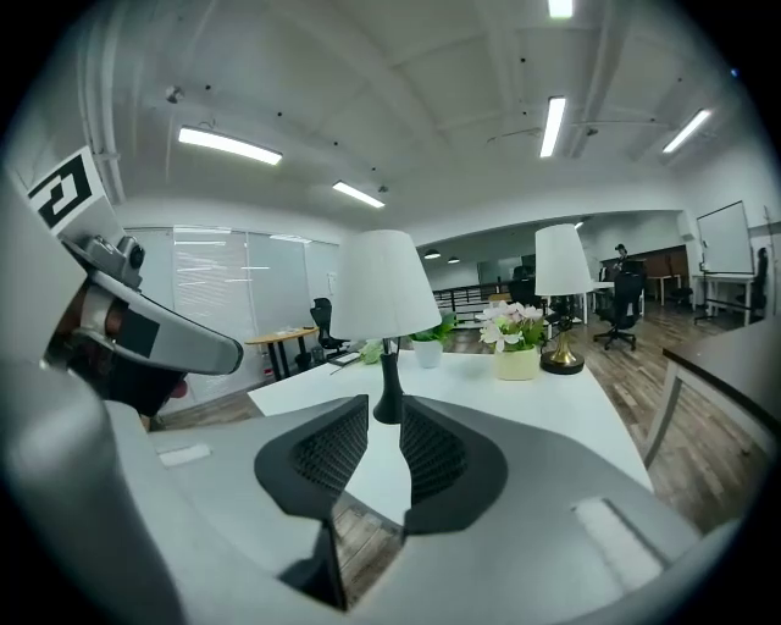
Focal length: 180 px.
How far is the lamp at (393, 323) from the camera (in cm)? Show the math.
Real size ≈ 14.6 cm
Edge pixels: (351, 339), (437, 307)
Size in pixels = √((437 − 351)² + (339 − 307)²) = 92 px
Depth = focal length × real size / size in pixels = 180 × 14.6 / 92 = 28.6 cm
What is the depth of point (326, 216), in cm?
361.2
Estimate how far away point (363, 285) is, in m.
0.274
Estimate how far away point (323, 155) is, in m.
2.524
